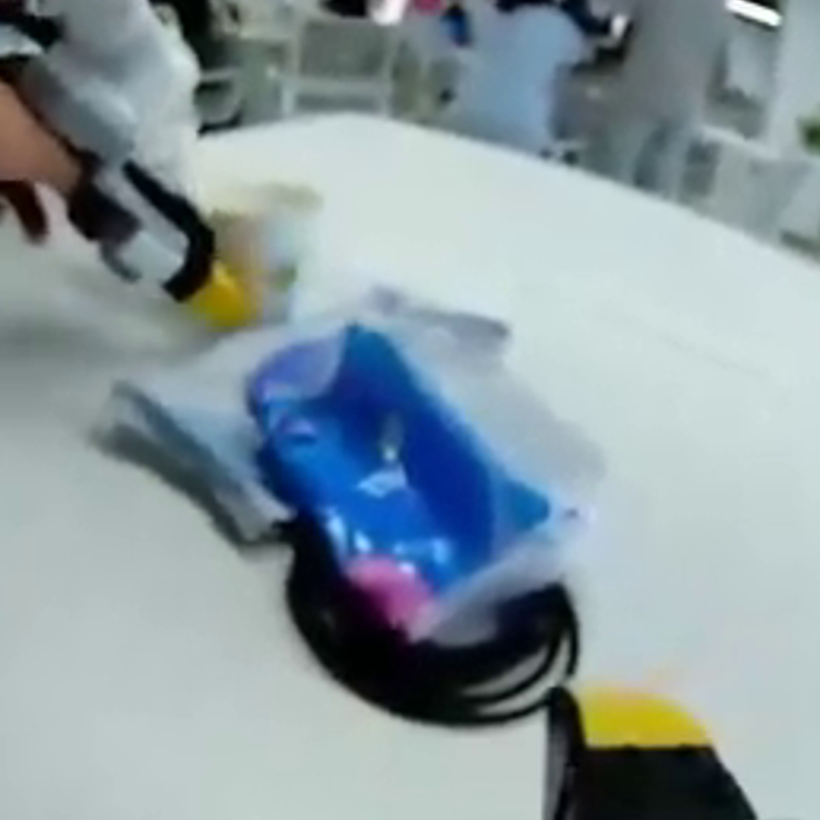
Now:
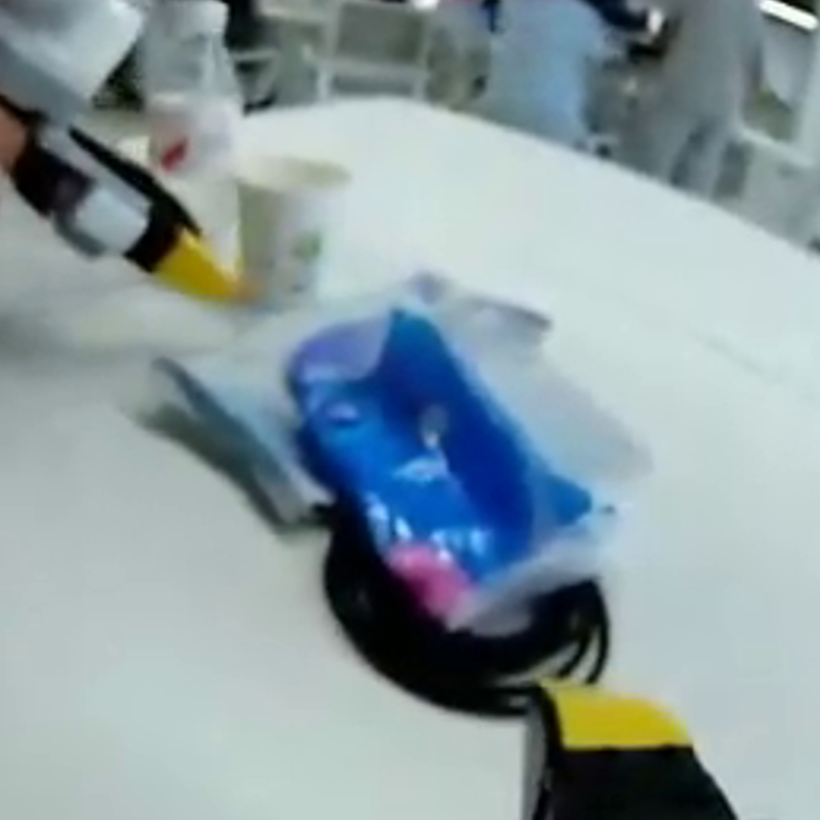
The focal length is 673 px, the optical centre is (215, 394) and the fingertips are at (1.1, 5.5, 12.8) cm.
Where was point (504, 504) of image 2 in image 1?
[465, 514]
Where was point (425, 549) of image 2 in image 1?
[386, 561]
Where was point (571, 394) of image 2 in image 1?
[530, 402]
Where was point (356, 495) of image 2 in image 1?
[315, 510]
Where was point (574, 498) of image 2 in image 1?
[533, 505]
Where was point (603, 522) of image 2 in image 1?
[564, 526]
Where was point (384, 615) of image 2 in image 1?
[347, 628]
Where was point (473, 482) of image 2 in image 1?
[432, 493]
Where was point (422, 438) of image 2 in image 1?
[381, 452]
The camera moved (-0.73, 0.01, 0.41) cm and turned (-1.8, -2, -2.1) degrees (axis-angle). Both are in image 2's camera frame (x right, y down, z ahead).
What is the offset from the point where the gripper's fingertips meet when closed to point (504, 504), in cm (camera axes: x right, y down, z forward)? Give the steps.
Match in image 1: (465, 514)
Lens distortion: too large to triangulate
Estimated depth ≈ 22.1 cm
Right of the camera ≈ 10.3 cm
Down from the camera ≈ 3.9 cm
Offset = (right, down, depth) - fingertips = (10.3, 3.9, 22.1) - (1.1, 5.5, 12.8) = (9.2, -1.6, 9.3) cm
Between the fingers? no
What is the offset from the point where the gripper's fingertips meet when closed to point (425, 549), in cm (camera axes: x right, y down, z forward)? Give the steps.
Match in image 1: (386, 561)
Lens distortion: too large to triangulate
Estimated depth ≈ 21.9 cm
Right of the camera ≈ 7.2 cm
Down from the camera ≈ 5.3 cm
Offset = (right, down, depth) - fingertips = (7.2, 5.3, 21.9) - (1.1, 5.5, 12.8) = (6.1, -0.2, 9.1) cm
Between the fingers? no
